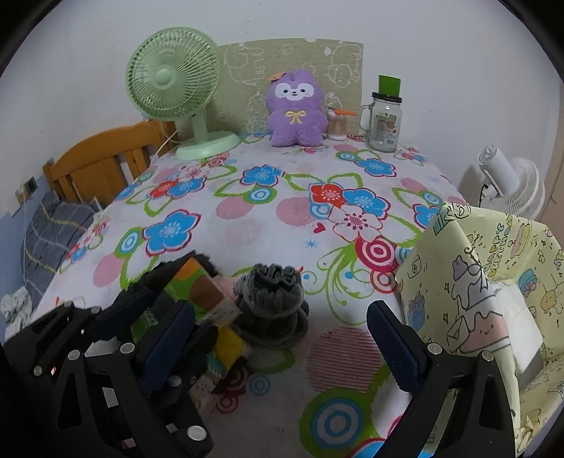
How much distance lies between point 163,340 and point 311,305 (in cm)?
12.9

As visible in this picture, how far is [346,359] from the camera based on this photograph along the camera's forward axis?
0.142 m

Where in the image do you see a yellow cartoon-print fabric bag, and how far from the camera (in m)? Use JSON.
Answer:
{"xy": [458, 254], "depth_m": 0.091}

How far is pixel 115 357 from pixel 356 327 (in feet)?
0.546

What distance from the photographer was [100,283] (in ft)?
0.668

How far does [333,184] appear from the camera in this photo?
1.073ft

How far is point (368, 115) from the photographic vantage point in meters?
0.501

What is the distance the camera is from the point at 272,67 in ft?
1.445

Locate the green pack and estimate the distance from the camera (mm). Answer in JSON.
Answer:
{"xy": [197, 292], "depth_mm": 129}

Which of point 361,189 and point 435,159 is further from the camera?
point 435,159

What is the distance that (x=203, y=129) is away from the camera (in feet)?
1.533

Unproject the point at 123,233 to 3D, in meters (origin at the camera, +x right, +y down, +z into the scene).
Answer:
(-0.241, -0.012, 0.271)

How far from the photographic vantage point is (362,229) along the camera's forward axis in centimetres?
24.7

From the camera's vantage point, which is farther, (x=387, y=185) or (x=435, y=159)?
(x=435, y=159)

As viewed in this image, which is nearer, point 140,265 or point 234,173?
point 140,265

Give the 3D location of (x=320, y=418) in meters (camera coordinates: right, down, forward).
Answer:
(0.028, 0.122, 0.111)

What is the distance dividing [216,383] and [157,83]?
1.546ft

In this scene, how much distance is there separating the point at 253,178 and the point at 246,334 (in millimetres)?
269

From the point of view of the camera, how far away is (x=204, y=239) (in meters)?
0.250
